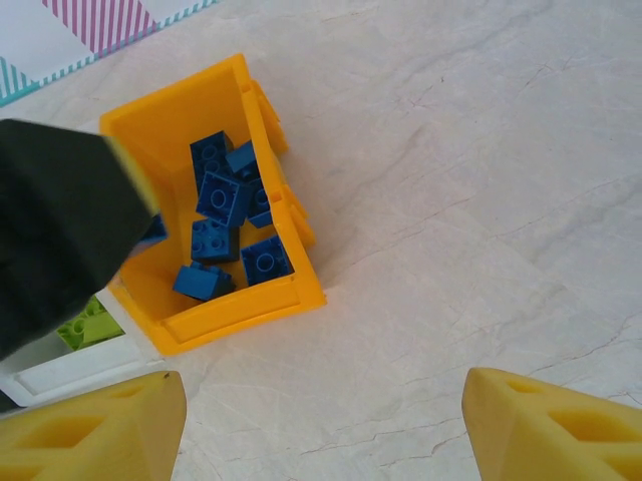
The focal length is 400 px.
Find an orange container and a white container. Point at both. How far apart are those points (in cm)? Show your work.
Orange container: pixel (219, 99), depth ≈ 29.6 cm
White container: pixel (45, 371), depth ≈ 27.3 cm
Gap across the image ≈ 23.0 cm
Depth gap = 29.6 - 27.3 = 2.3 cm
Total distance = sqrt(gap across the image^2 + depth gap^2) = sqrt(23.0^2 + 2.3^2) = 23.1 cm
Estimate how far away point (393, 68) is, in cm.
33.1
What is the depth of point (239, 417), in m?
0.271
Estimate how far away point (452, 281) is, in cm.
26.2
